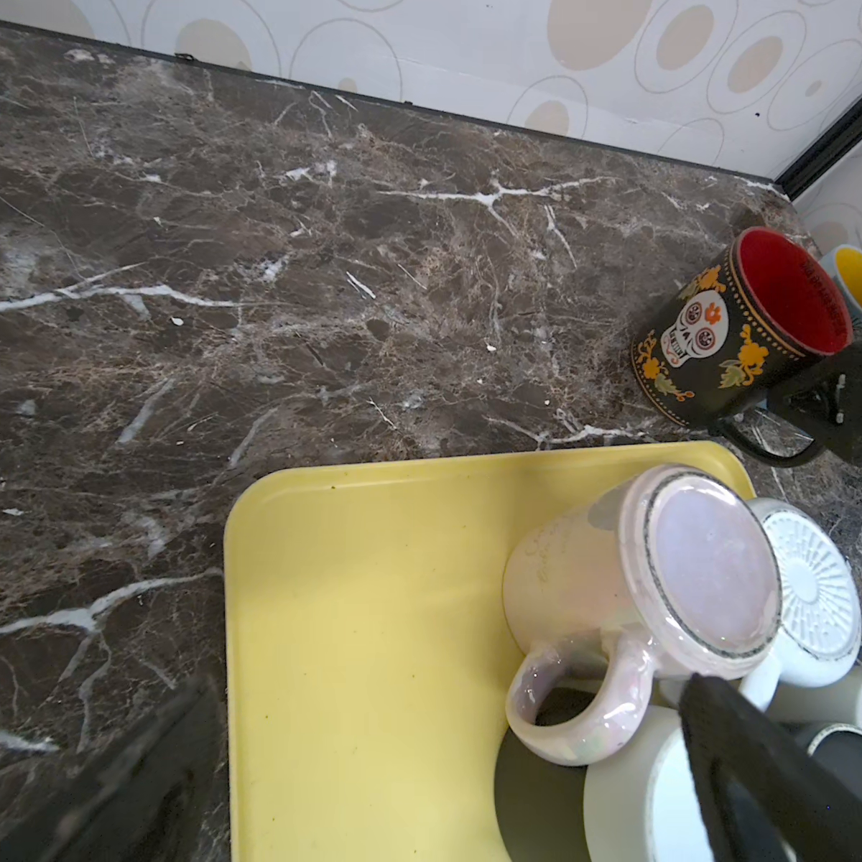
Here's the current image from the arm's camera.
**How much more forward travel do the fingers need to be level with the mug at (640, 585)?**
Close to 7.8 cm.

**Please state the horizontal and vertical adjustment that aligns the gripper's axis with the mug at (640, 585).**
Go 7.3 cm to the right and 4.4 cm down.

